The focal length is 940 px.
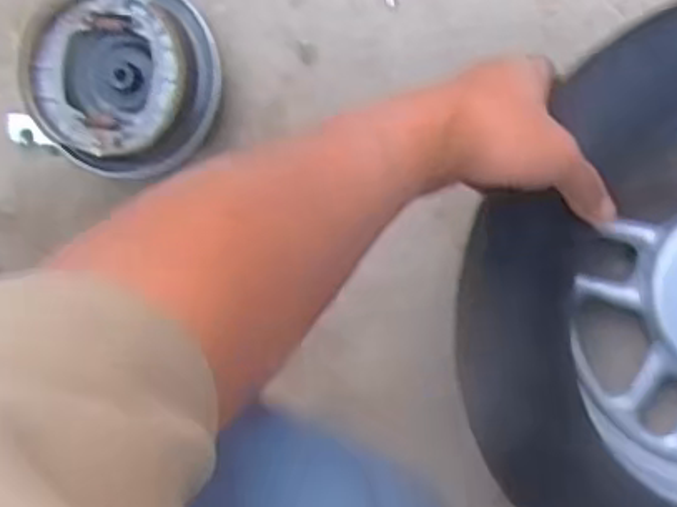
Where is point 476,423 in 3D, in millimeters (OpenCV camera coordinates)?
(80, 97, 536)

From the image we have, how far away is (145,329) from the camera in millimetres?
244

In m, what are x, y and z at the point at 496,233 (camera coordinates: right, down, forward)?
(0.084, -0.011, 0.494)

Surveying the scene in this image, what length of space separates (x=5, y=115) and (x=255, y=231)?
1.321 feet

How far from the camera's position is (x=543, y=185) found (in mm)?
445

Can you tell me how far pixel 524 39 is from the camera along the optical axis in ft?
1.976

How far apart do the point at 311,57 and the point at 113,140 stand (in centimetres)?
13.7

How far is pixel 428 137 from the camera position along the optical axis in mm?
387

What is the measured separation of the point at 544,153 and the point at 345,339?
23.8 centimetres

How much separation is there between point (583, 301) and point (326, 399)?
0.182 metres

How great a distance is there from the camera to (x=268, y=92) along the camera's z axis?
623 mm

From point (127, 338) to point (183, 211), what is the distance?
49mm

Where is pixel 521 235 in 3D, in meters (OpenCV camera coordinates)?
(0.096, -0.010, 0.488)

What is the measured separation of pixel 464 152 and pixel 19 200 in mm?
356

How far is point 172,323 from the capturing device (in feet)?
0.836

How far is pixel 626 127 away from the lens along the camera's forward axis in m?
0.491

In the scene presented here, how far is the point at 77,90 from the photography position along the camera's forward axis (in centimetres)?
60.1

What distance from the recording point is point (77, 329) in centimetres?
22.4
